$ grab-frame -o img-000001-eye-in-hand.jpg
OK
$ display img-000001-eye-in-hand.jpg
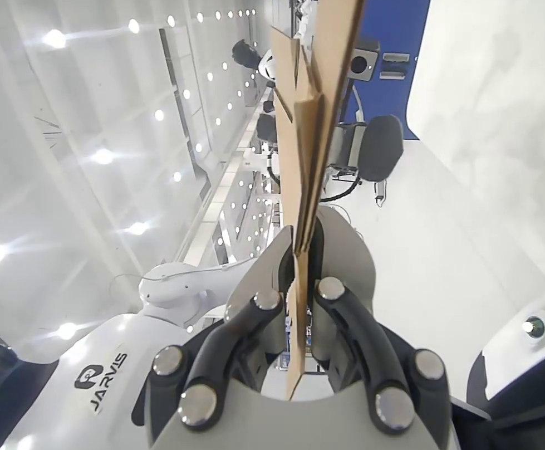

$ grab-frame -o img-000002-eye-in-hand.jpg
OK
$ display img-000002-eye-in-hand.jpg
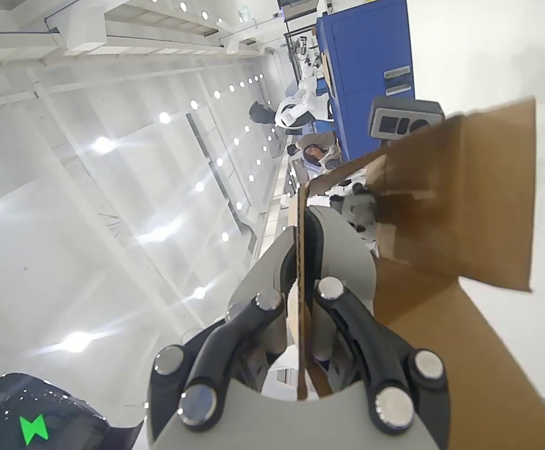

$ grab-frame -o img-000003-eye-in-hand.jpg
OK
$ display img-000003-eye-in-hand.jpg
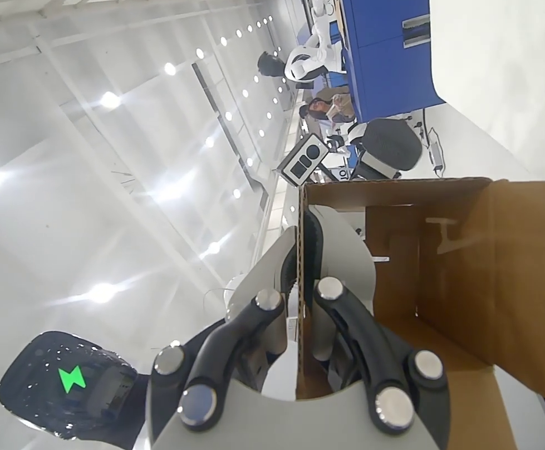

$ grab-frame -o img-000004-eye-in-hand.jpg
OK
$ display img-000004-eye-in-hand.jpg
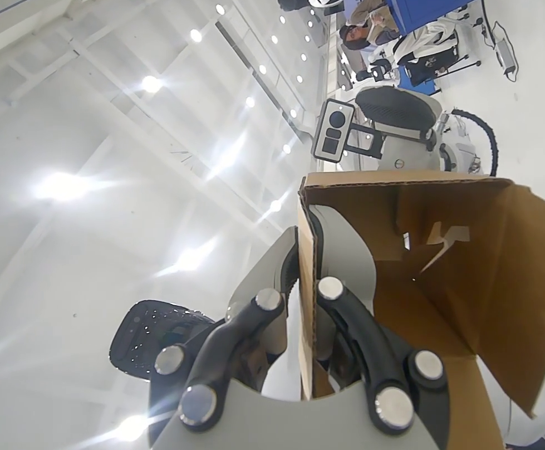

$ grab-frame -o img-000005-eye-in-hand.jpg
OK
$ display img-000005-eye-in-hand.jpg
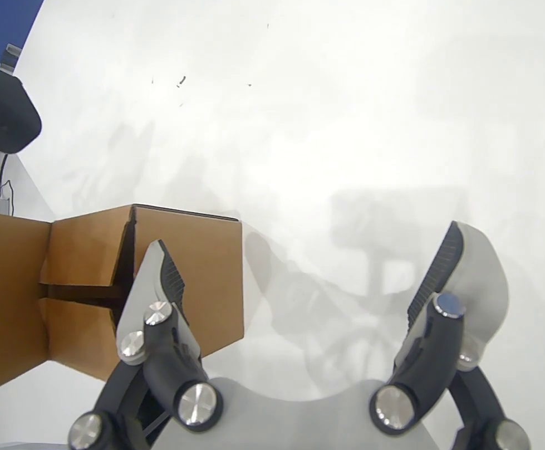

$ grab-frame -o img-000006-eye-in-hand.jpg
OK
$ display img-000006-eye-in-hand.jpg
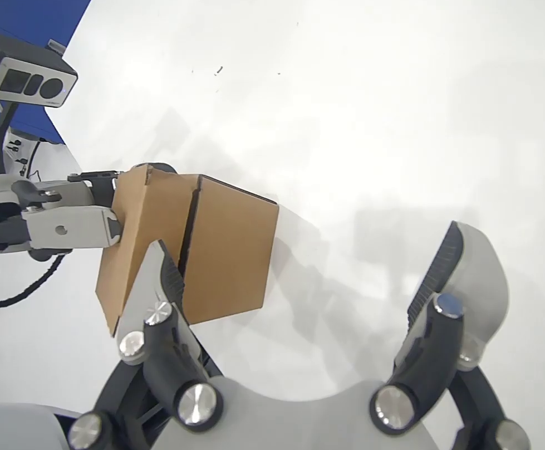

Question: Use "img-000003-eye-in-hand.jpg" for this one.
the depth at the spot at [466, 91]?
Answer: about 1.3 feet

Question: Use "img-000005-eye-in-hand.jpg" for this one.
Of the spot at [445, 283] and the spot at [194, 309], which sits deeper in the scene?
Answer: the spot at [194, 309]

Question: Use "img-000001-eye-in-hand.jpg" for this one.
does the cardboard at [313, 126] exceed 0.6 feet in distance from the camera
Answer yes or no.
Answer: no

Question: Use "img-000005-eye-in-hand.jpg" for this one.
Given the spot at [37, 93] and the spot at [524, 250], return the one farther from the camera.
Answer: the spot at [37, 93]

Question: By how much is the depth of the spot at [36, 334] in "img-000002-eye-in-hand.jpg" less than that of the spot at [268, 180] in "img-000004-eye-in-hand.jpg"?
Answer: 7.8 feet

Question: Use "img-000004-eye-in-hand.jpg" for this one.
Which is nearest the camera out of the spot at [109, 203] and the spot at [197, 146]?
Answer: the spot at [109, 203]

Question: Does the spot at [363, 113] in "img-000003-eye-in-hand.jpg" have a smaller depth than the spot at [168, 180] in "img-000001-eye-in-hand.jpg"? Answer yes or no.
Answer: yes

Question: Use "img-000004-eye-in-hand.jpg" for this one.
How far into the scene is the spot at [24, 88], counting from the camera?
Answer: about 11.6 feet

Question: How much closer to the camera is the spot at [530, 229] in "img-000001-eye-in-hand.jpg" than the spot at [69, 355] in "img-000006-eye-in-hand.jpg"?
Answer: 4.3 feet

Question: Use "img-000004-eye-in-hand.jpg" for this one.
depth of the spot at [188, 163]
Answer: about 15.4 feet

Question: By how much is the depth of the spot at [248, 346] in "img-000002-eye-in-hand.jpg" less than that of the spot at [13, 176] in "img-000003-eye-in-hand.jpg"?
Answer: 10.6 feet

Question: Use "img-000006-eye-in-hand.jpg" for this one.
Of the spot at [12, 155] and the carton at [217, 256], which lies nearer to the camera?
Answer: the carton at [217, 256]

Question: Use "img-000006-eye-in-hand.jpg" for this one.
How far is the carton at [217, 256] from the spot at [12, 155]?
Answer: about 11.6 feet

